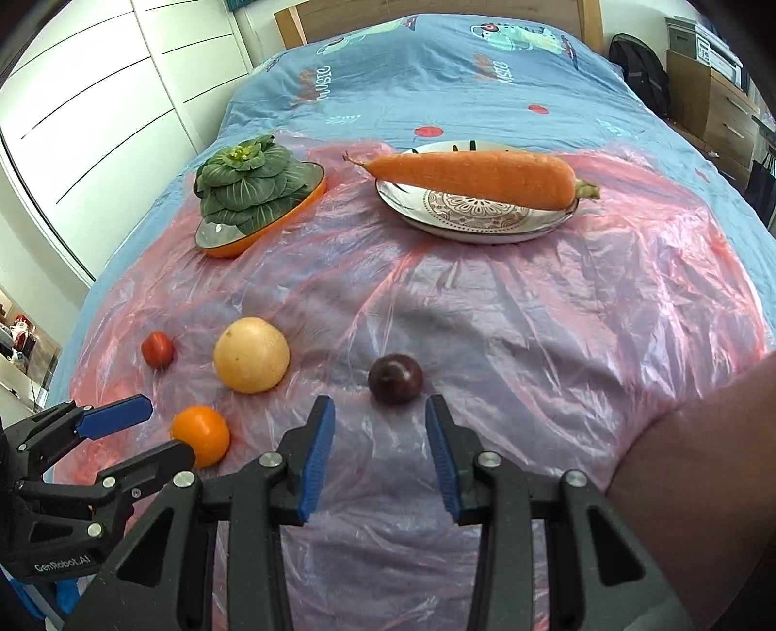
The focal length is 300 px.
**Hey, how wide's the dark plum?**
2.8 centimetres

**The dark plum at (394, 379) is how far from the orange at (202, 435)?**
12.0 centimetres

